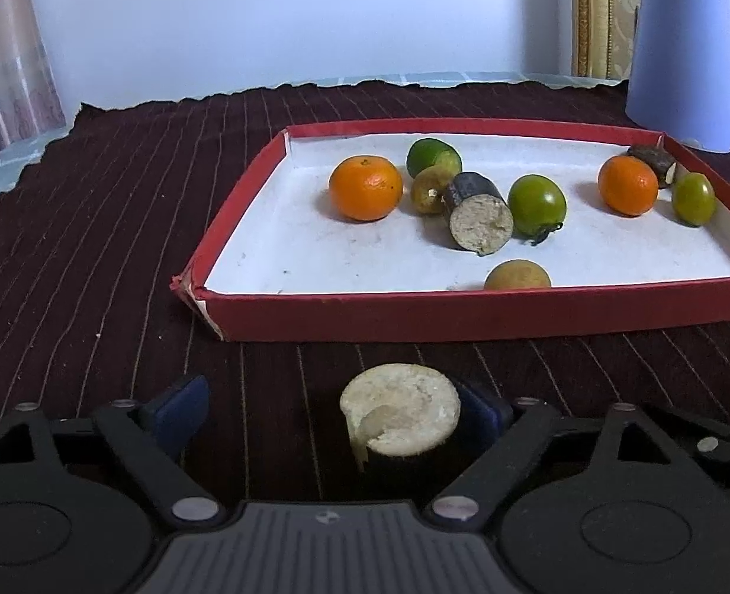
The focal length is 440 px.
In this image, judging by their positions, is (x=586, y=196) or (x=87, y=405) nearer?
(x=87, y=405)

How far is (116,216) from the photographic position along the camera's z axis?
29.1cm

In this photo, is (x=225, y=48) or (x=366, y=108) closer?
(x=366, y=108)

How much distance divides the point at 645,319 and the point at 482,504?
14.4 cm

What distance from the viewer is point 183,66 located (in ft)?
2.638

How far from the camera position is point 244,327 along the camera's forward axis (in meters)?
0.175

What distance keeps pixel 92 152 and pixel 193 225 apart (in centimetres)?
28.2

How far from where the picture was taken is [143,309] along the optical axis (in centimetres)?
20.7

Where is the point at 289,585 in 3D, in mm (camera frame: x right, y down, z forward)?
(-9, 36, 46)

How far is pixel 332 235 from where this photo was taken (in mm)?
246

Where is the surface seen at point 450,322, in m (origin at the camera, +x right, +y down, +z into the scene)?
(0.033, 0.010, 0.167)

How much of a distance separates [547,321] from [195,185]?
27.0 centimetres

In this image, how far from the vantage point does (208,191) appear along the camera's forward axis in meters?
0.308

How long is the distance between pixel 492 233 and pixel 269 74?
772 millimetres

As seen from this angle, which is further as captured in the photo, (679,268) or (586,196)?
(586,196)

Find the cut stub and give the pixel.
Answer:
(398, 415)

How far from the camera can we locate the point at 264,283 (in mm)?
215

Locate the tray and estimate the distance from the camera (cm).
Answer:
(449,312), 16.2 cm

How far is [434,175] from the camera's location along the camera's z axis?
246 millimetres
